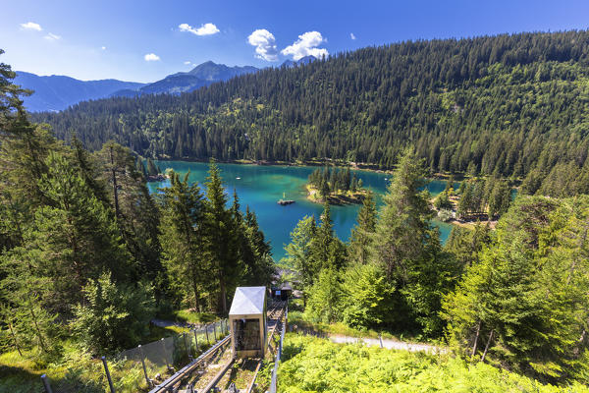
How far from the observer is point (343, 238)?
6006cm

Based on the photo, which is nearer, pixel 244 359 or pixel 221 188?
pixel 244 359

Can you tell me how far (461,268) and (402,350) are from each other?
8324mm

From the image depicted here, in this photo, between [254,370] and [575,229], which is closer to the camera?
[254,370]

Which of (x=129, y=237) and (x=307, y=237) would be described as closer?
(x=129, y=237)

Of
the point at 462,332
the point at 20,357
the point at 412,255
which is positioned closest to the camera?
the point at 20,357

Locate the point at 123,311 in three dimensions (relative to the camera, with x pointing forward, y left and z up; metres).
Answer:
(10.40, 7.65, -5.15)

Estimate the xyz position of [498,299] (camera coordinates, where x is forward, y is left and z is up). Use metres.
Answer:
(11.09, -9.70, -4.89)

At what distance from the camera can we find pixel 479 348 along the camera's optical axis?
42.0ft

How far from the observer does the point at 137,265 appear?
69.3 feet

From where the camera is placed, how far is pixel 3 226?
42.4ft

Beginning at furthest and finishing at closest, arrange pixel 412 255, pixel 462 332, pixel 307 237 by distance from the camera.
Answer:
1. pixel 307 237
2. pixel 412 255
3. pixel 462 332

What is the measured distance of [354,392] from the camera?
601 cm

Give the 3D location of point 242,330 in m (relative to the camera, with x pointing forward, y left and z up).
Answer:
(9.97, 2.21, -5.74)

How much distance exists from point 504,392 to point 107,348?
44.6 feet

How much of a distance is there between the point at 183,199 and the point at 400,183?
14226 mm

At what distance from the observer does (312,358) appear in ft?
26.7

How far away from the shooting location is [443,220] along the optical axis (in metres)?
72.1

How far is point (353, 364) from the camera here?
314 inches

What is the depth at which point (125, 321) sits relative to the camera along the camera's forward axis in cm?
1068

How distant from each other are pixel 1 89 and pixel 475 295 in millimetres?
26768

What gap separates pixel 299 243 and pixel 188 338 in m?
19.6

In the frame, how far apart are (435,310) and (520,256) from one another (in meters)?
6.30
